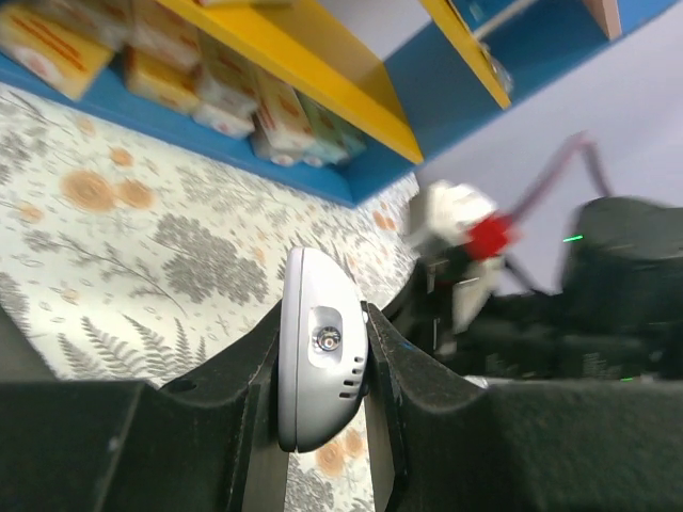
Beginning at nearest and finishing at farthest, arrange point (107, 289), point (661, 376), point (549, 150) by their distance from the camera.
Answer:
point (661, 376) → point (107, 289) → point (549, 150)

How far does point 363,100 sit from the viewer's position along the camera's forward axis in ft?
1.694

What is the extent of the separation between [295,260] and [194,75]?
0.412 m

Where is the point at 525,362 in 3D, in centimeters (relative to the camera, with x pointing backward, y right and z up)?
(-24.9, 11.5, -6.1)

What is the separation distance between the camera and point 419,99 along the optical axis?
620 millimetres

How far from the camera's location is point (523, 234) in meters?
0.869

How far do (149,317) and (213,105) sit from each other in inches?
9.47

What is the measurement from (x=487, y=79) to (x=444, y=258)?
14.05 inches

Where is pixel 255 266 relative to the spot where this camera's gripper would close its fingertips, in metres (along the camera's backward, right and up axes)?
(-0.303, -0.082, 0.011)

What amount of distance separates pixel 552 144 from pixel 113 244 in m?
0.863

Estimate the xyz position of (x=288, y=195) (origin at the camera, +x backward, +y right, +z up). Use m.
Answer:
(-0.559, -0.059, 0.086)

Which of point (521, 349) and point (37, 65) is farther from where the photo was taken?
point (37, 65)

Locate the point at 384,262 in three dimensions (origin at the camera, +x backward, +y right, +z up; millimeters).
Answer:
(-688, 85, -5)

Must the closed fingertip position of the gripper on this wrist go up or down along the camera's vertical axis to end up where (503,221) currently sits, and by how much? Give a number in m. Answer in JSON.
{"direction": "up", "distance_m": 0.037}

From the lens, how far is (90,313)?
0.980 ft

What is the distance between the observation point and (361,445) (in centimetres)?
45.5

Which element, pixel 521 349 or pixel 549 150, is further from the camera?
pixel 549 150

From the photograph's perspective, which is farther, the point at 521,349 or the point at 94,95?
the point at 94,95

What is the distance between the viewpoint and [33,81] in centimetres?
33.2

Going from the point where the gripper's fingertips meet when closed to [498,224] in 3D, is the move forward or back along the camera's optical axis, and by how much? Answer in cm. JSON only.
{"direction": "forward", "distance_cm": 5.2}

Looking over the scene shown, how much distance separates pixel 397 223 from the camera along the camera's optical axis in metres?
0.800

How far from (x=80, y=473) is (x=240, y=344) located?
0.071 m

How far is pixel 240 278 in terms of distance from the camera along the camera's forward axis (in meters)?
0.426

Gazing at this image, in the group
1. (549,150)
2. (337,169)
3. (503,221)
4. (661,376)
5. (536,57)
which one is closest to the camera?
(503,221)

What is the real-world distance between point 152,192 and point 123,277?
0.318ft

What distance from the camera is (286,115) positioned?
20.03 inches

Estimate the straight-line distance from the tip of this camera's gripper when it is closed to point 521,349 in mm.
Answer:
154
